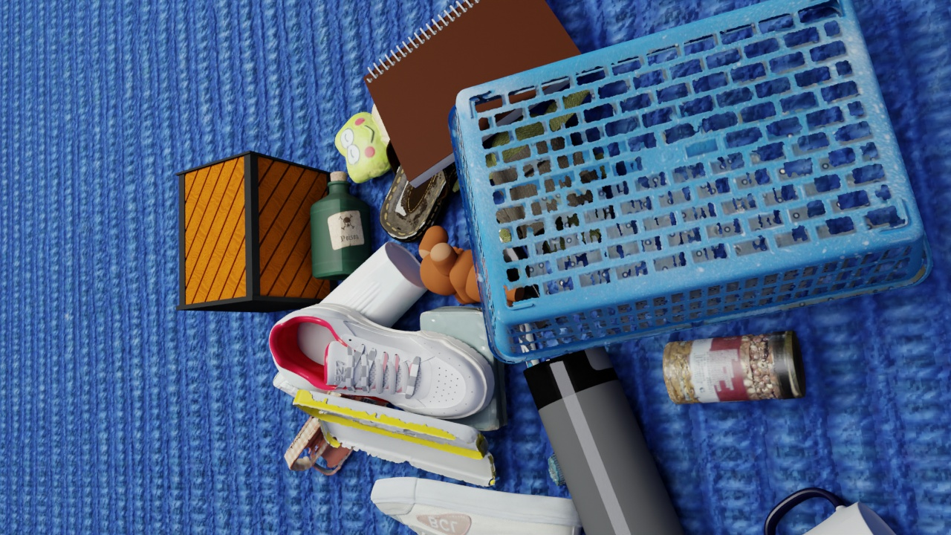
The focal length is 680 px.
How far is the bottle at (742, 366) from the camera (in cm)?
58.4
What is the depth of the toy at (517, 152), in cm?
68.2
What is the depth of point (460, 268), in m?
0.69
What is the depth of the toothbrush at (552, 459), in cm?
70.3
